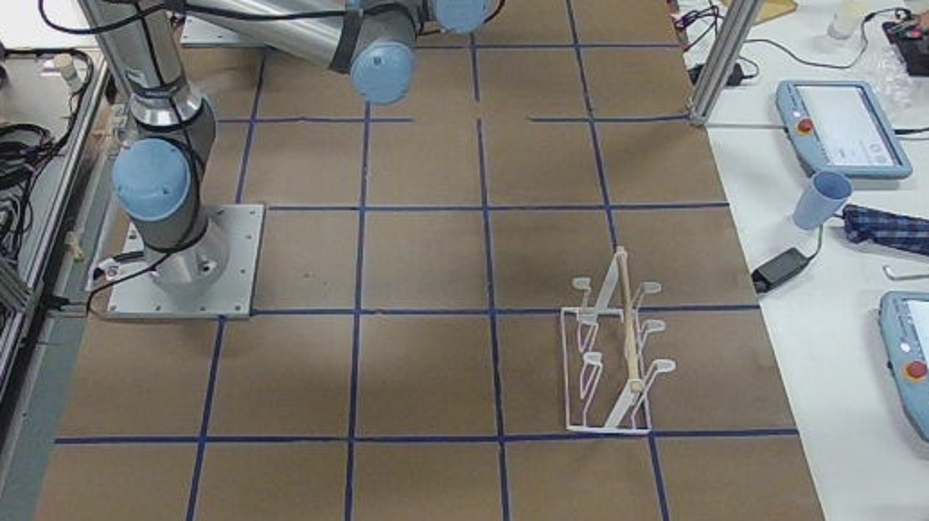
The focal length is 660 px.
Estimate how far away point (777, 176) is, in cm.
143.7
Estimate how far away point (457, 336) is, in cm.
115.6
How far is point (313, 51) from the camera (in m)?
0.81
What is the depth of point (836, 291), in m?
1.28
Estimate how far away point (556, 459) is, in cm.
104.5
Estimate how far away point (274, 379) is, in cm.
111.7
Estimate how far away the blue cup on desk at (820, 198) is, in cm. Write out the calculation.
True size ~ 12.2 cm
Opposite edges: (800, 223), (840, 172)
Size in pixels = sqrt((840 - 800)**2 + (223 - 172)**2) = 65 px
Depth = focal length * true size / size in pixels = 660 * 12.2 / 65 = 123.9 cm
